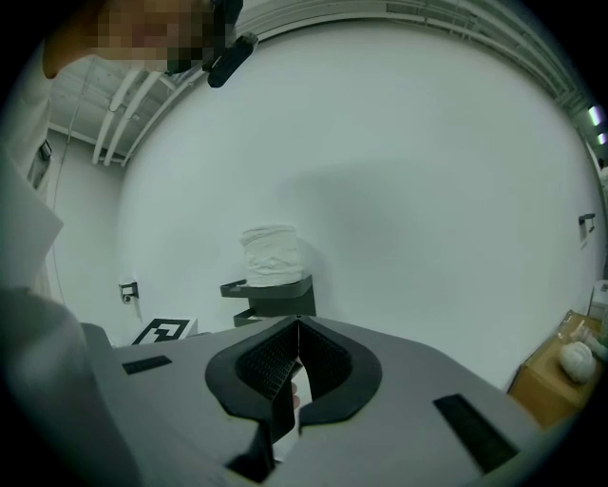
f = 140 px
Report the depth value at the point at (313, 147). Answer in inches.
The range from the camera to the point at (313, 147) is 12 inches.
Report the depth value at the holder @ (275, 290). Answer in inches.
The range from the camera to the holder @ (275, 290) is 9 inches.
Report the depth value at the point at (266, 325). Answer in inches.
The range from the camera to the point at (266, 325) is 3 inches.
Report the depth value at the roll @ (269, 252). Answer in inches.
The range from the camera to the roll @ (269, 252) is 9 inches.
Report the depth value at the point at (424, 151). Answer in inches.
The range from the camera to the point at (424, 151) is 9 inches.
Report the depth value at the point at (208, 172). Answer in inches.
The range from the camera to the point at (208, 172) is 16 inches.
